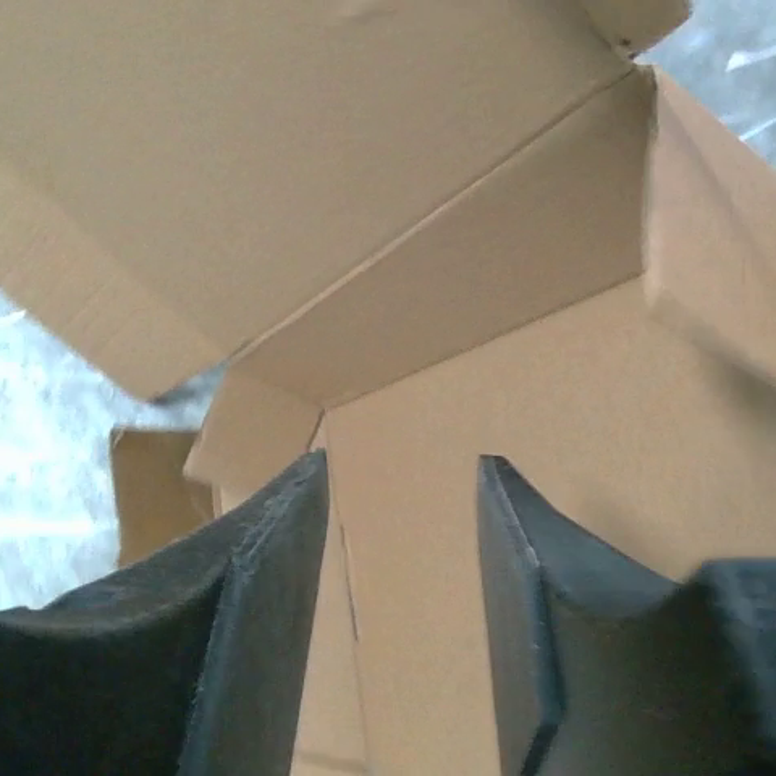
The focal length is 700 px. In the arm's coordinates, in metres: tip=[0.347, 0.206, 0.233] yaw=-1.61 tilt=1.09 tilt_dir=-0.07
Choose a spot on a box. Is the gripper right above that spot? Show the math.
Box: at (380, 198)
Going straight down, the gripper lands at: (390, 509)
Gap right in the picture: about -0.006 m
Gap up in the picture: about 0.085 m
Picture right, in the arm's axes = (cos(yaw), sin(yaw)) = (cos(-1.61), sin(-1.61)) = (-0.039, -0.999)
Picture up, in the arm's axes = (-sin(yaw), cos(yaw)) = (0.999, -0.039)
Move = gap right * picture right + gap up * picture up = -0.006 * (-0.039, -0.999) + 0.085 * (0.999, -0.039) = (0.085, 0.003) m
New position = tip + move = (0.347, 0.206) + (0.085, 0.003) = (0.432, 0.209) m
Length of the move = sqrt(0.085^2 + 0.003^2) = 0.085 m
Lined up (within 0.02 m)? 0.085 >= 0.02, so no
